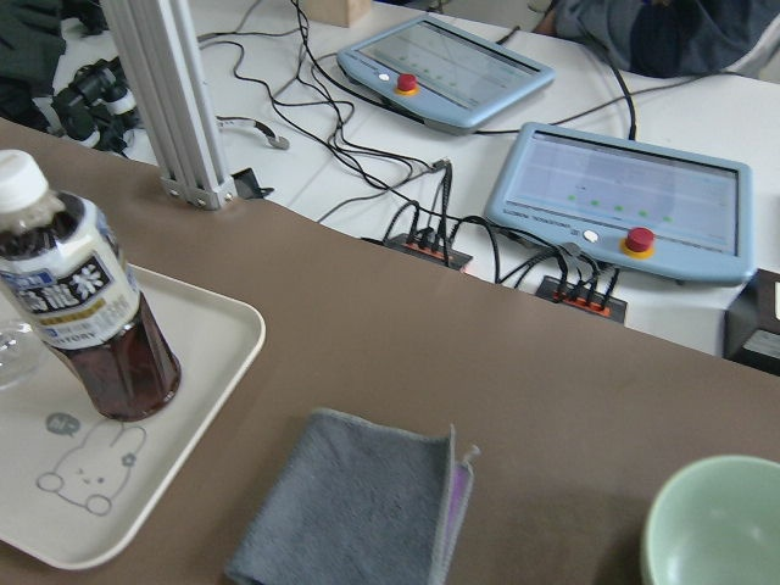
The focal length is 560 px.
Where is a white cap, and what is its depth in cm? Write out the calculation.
Location: (22, 182)
Endpoints: (24, 152), (24, 206)
Size in pixels = 206 − 152 = 54 px
Physical size ≈ 2.9 cm
Depth = focal length × physical size ÷ size in pixels = 560 × 2.9 ÷ 54 = 30.1 cm
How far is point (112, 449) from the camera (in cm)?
40.2
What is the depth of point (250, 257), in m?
0.521
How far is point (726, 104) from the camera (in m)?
0.868
